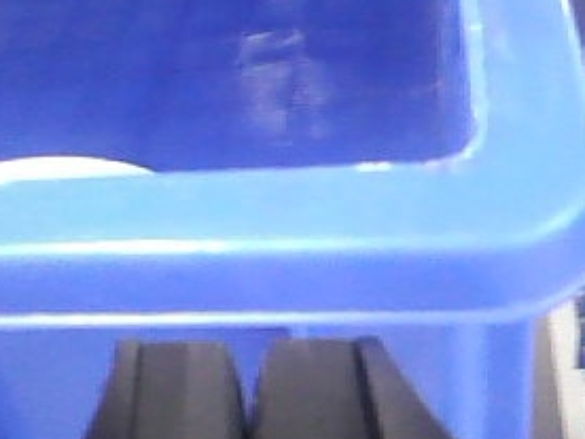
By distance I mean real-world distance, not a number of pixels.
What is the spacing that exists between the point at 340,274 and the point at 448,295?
13mm

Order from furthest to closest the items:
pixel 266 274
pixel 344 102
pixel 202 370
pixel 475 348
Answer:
pixel 344 102
pixel 475 348
pixel 266 274
pixel 202 370

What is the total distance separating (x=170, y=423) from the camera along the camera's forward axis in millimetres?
93

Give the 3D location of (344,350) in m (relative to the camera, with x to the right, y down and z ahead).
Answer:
(0.005, 0.013, 0.106)

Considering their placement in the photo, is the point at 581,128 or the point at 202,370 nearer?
the point at 202,370

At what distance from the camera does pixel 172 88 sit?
0.478 m

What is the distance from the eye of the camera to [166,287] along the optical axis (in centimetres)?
13.2

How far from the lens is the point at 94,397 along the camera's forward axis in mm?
166

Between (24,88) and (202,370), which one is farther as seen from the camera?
(24,88)

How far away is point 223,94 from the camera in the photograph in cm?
46.7

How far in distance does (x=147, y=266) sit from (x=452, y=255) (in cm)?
3.7

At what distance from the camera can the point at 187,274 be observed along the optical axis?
0.130 meters

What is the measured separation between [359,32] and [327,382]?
40.2cm

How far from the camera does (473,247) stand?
0.409 feet

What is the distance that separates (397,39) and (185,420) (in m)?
0.403

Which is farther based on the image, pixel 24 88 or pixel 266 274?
pixel 24 88

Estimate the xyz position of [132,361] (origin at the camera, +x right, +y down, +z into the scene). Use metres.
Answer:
(-0.016, 0.014, 0.105)

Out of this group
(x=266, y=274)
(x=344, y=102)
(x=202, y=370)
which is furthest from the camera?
(x=344, y=102)

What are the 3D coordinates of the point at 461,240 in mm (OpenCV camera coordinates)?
(20, 2, 125)

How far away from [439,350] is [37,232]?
57mm

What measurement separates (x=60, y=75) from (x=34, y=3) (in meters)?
0.083

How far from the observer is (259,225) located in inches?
5.11

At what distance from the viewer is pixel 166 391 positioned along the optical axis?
9.7 centimetres
